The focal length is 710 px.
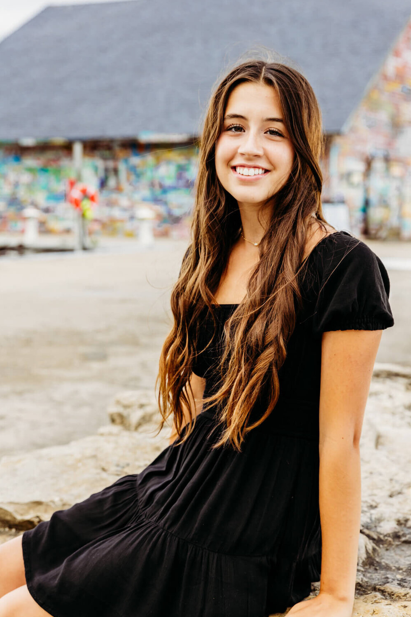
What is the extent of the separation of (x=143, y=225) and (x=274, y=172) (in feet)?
41.9

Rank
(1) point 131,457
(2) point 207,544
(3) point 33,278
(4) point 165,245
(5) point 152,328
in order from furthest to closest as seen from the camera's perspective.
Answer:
(4) point 165,245, (3) point 33,278, (5) point 152,328, (1) point 131,457, (2) point 207,544

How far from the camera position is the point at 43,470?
255cm

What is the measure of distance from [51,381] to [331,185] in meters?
12.5

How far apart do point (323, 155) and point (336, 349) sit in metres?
0.64

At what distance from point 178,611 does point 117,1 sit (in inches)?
875

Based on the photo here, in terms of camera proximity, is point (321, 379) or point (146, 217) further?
point (146, 217)

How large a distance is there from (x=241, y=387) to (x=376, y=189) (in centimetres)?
1589

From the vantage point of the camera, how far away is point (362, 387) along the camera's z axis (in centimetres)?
146

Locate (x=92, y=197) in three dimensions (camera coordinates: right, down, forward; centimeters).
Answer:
(-200, -196, 1250)

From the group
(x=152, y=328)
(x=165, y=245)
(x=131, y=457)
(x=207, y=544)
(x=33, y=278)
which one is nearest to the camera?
(x=207, y=544)

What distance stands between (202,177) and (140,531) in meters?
0.89

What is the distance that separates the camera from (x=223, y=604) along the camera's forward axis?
1.40 meters

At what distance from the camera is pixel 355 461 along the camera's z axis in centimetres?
147

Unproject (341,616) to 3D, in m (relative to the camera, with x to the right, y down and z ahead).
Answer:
(0.28, 0.63, 1.44)

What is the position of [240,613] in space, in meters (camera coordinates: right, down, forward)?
(0.07, 0.61, 1.41)

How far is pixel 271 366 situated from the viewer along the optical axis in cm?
152

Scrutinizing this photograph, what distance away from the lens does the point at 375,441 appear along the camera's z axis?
2710mm

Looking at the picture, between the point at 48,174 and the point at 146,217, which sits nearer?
the point at 146,217

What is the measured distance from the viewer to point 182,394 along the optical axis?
6.02 ft

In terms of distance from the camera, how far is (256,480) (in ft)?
4.99

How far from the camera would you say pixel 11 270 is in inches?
388

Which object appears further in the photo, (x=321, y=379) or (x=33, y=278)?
(x=33, y=278)
